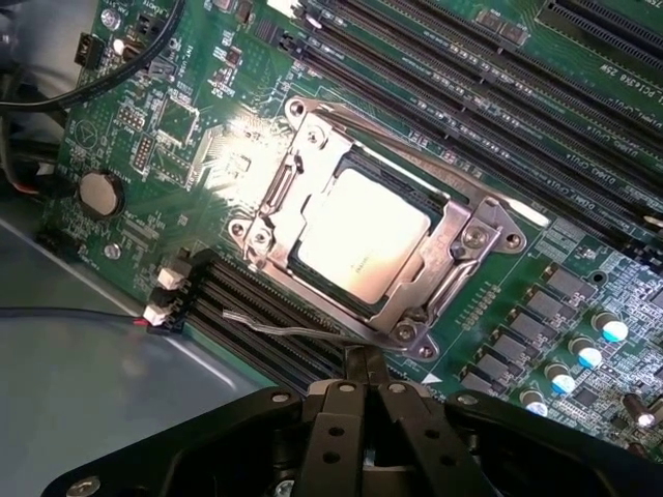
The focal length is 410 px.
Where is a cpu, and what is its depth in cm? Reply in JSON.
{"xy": [362, 235], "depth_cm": 15.5}
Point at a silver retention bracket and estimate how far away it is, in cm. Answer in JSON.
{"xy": [471, 233], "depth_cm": 14.5}
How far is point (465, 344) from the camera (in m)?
0.16
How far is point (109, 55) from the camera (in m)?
0.17
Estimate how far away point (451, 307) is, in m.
0.16
